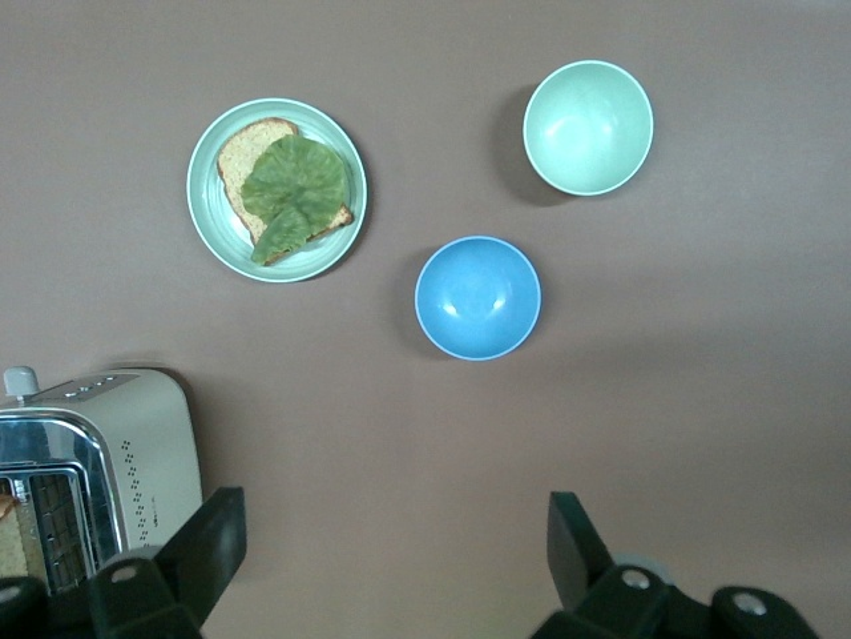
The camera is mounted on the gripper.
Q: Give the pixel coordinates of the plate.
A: (213, 218)
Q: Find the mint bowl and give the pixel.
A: (587, 129)
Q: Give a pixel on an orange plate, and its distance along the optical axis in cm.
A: orange plate not found
